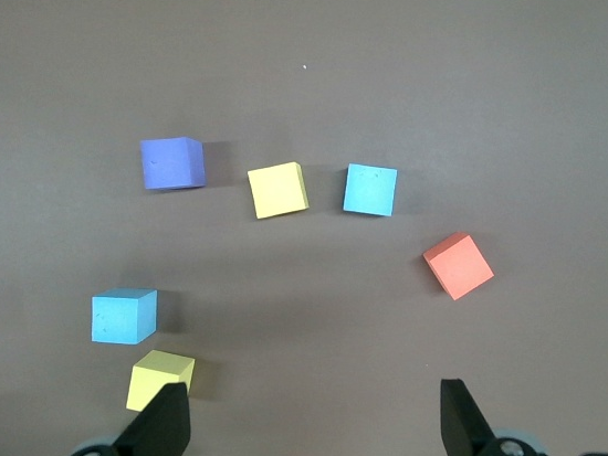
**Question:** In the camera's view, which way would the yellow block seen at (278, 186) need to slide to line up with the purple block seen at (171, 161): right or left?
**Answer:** left

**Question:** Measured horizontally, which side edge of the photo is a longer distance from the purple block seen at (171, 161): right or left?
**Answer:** right

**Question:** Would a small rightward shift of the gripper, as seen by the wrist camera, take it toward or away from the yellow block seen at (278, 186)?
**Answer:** away from

